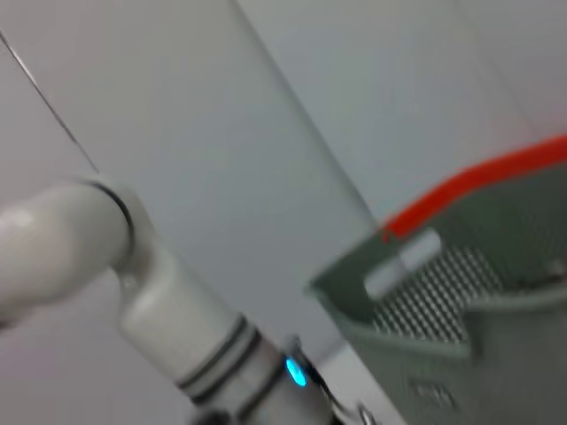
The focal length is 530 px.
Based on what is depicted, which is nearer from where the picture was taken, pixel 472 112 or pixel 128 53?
pixel 472 112

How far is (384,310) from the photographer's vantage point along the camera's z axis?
0.574 meters

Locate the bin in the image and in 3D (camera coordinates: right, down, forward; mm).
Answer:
(444, 292), at (172, 85, 595)

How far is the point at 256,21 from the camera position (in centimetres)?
91.7

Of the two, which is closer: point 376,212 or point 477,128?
point 477,128

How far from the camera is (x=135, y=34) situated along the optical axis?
0.833 meters

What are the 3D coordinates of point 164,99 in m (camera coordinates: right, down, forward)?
(-0.193, -0.181, 0.835)

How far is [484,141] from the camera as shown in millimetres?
637

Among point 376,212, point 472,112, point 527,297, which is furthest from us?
point 376,212

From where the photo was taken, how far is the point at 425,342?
0.357m

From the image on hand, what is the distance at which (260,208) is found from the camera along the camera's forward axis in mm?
860

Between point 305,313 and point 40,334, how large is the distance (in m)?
0.385

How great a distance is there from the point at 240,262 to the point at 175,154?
0.641 ft

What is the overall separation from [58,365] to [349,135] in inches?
21.33

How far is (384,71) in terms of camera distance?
71.9cm

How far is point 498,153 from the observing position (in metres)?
0.627

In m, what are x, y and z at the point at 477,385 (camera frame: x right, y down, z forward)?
(0.116, 0.104, 0.331)

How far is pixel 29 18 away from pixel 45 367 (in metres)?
0.498
